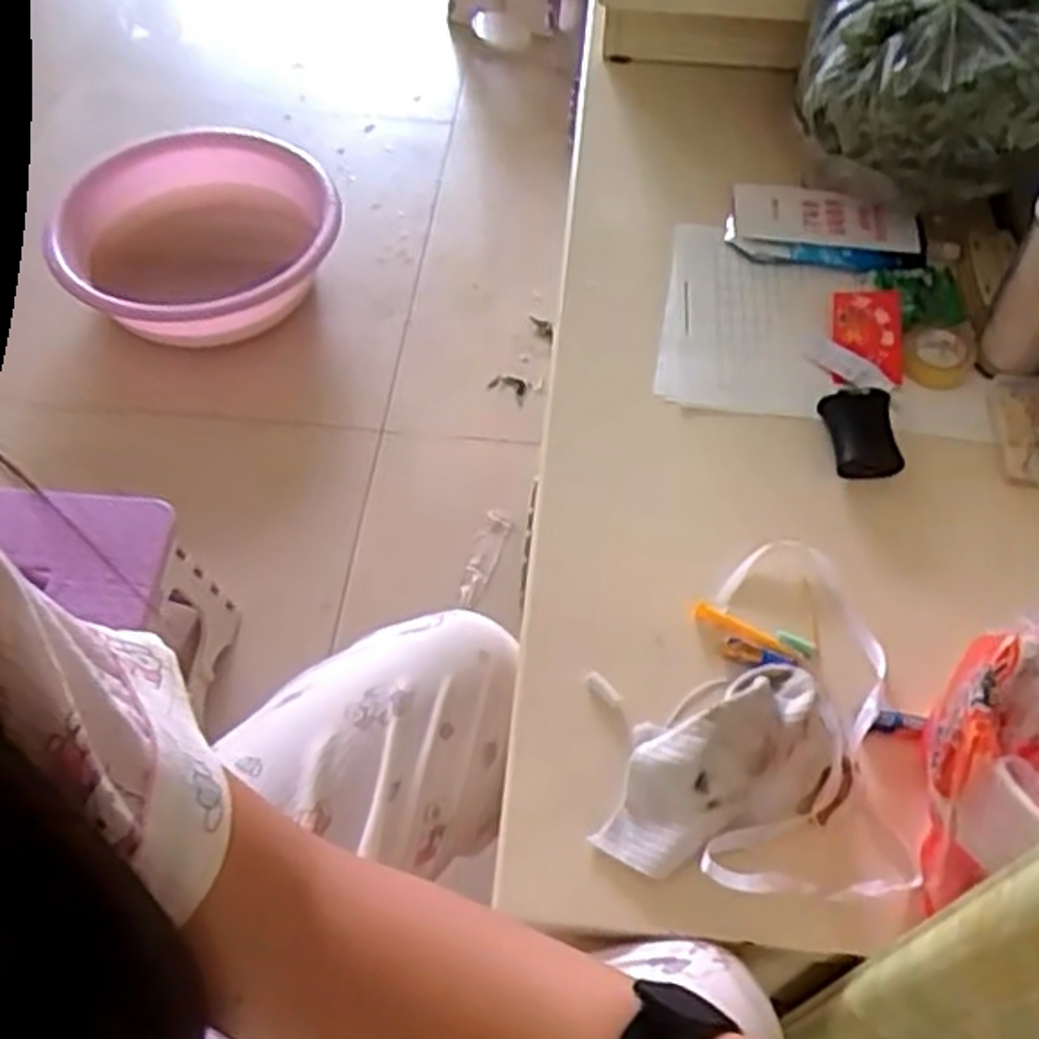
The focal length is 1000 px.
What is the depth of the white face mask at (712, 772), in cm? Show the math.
Opposite edges: (588, 838), (829, 725)
Real size ~ 16.1 cm
Size in the image = sqrt((829 - 588)**2 + (838 - 725)**2) = 266 px
Depth = focal length * real size / size in the image = 1000 * 16.1 / 266 = 60.5 cm
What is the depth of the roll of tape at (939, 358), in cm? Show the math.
Opposite edges: (903, 357), (974, 357)
Real size ~ 5.7 cm
Size in the image = 974 - 903 = 71 px
Depth = focal length * real size / size in the image = 1000 * 5.7 / 71 = 80.3 cm
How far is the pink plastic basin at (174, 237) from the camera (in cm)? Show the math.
Opposite edges: (44, 232), (340, 230)
Real size ~ 37.4 cm
Size in the image = sqrt((340 - 44)**2 + (232 - 230)**2) = 296 px
Depth = focal length * real size / size in the image = 1000 * 37.4 / 296 = 126.4 cm
